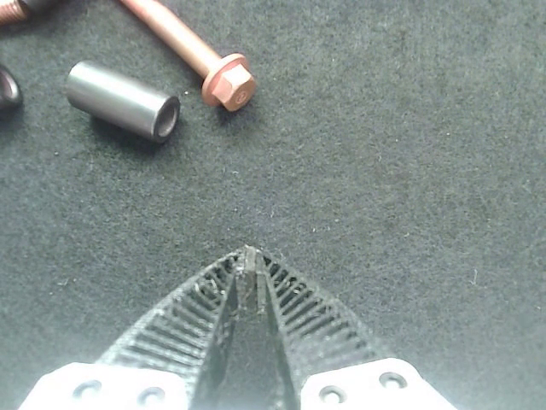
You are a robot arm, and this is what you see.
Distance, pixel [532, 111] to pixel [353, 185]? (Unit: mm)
That's roughly 73 mm.
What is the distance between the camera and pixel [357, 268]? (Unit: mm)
Looks like 140 mm.
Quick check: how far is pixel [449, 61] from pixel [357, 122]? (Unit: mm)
Somewhere around 43 mm.
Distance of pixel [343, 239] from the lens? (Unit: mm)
The camera is 141 mm from pixel [343, 239].
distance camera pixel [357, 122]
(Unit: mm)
The depth is 145 mm.
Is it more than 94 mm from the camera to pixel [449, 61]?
yes
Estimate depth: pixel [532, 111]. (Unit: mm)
Around 145 mm.
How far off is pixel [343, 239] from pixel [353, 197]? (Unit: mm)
Approximately 16 mm.
